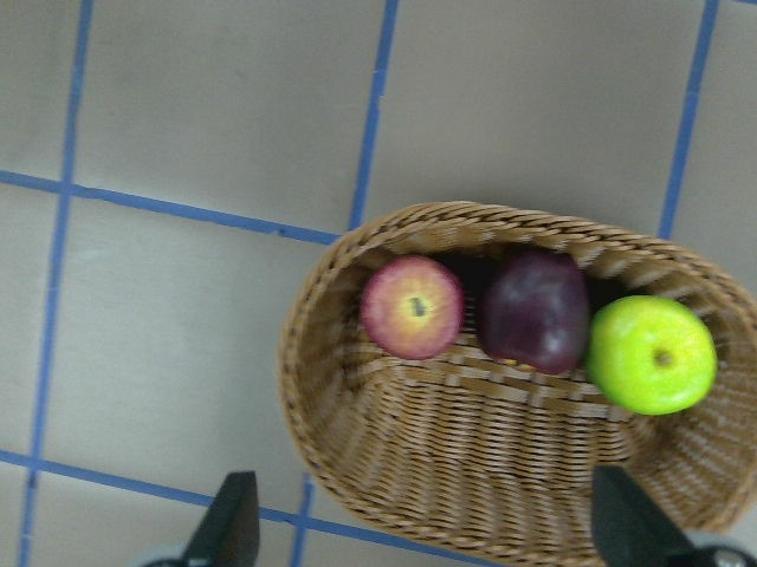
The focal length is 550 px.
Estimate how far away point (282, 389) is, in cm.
37.9
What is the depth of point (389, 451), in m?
0.43
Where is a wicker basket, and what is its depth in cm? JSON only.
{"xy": [461, 451], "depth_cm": 43.0}
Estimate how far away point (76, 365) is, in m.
0.46
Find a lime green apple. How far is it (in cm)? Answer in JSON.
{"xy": [651, 357], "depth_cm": 35.1}
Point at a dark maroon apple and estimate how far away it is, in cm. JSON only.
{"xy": [535, 301], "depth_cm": 35.3}
